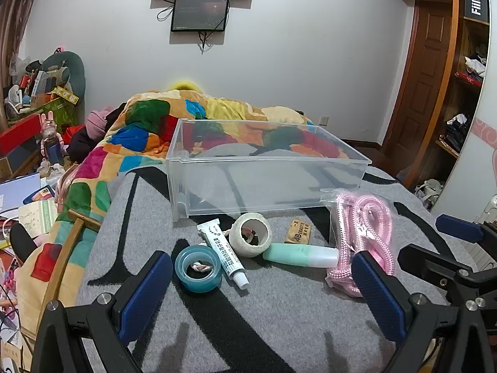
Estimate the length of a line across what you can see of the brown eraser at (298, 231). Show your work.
Physical size: about 2.5 cm
Edge pixels: (287, 230), (310, 233)
Apparent size = sqrt((310 - 287)^2 + (233 - 230)^2) = 23 px
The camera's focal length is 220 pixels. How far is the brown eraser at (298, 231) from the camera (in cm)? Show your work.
Depth = focal length * physical size / apparent size = 220 * 2.5 / 23 = 23.9 cm
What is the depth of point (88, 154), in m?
0.716
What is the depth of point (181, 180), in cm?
20.9
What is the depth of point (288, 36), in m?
1.432
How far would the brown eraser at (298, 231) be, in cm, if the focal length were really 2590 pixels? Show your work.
Depth = focal length * physical size / apparent size = 2590 * 2.5 / 23 = 281.5 cm
